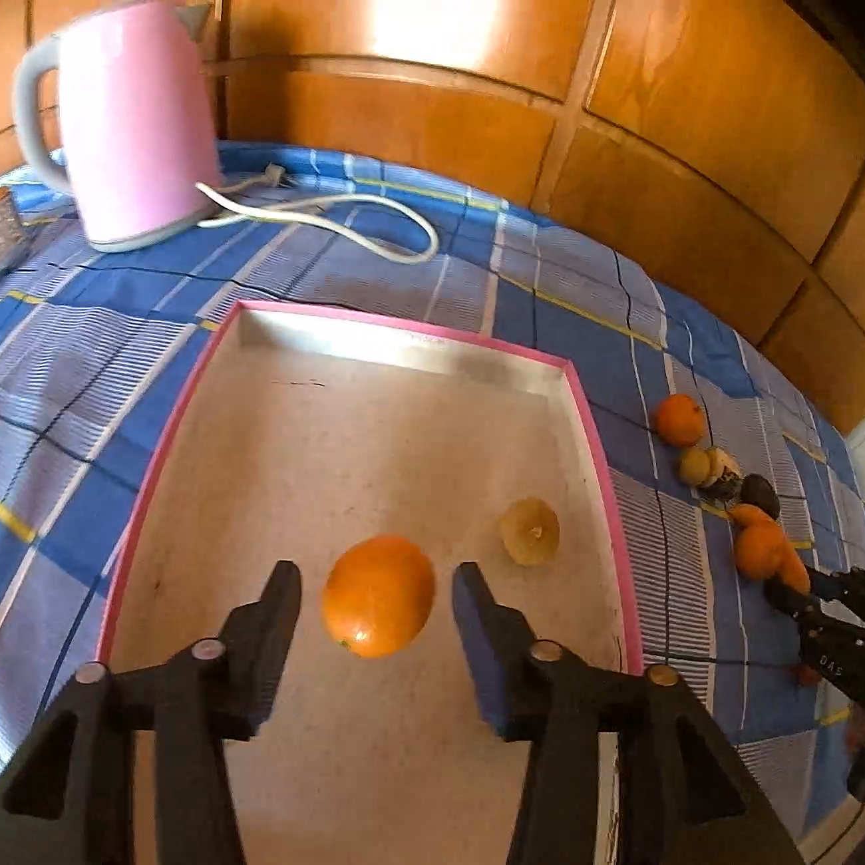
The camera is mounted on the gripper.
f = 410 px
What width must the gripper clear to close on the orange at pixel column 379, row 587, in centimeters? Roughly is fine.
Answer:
3 cm.
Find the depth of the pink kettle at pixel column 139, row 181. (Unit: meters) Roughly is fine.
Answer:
0.23 m.
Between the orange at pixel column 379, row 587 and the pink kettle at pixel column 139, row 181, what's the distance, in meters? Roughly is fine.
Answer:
0.35 m.
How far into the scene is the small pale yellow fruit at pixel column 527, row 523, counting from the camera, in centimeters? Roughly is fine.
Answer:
16 cm.
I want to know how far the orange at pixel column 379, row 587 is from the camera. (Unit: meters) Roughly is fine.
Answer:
0.11 m.
